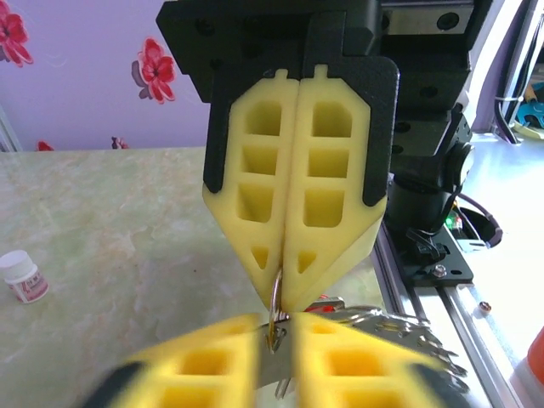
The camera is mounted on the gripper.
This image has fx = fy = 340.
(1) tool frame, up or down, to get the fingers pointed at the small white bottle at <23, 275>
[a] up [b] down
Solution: b
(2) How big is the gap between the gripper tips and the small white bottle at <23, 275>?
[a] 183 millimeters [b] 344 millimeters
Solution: b
